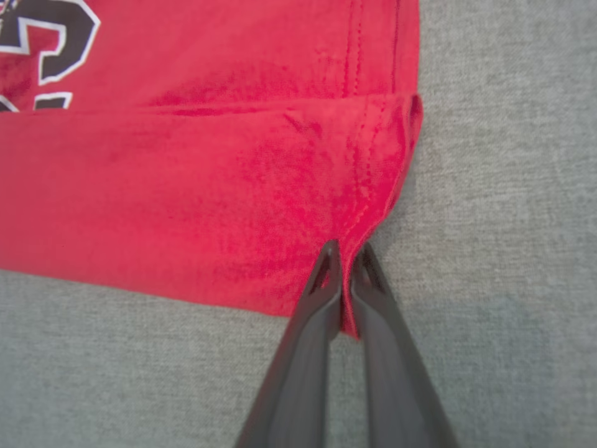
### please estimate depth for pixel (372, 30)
Its depth is about 101 mm.

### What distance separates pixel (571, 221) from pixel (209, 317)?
It's about 118 mm.

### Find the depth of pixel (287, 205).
That's 103 mm.

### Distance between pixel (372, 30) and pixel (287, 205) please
~66 mm

